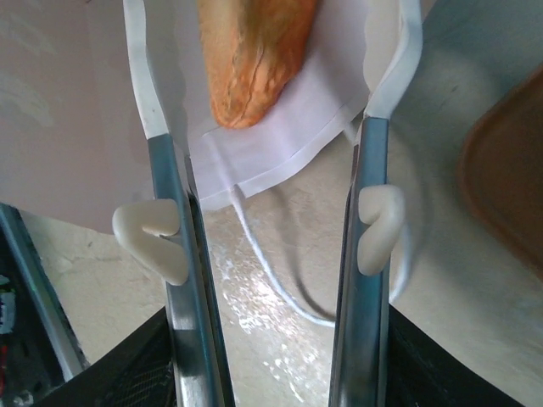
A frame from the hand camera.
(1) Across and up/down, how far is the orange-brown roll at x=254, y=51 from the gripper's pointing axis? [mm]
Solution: 11 millimeters to the left and 63 millimeters up
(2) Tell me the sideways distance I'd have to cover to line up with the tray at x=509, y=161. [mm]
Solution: 107 millimeters to the right
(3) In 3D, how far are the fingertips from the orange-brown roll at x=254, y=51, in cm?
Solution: approximately 13.0 centimeters
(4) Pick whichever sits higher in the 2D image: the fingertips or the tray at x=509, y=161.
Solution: the tray at x=509, y=161
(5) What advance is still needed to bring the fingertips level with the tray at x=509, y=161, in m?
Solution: approximately 0.074 meters
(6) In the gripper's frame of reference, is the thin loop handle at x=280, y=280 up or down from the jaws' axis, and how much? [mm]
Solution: 60 millimeters down
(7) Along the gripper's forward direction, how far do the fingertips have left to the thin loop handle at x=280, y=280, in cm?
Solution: approximately 8.4 centimeters
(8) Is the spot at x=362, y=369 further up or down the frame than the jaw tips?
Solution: down
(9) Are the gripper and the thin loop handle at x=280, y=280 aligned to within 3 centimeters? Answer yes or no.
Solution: no
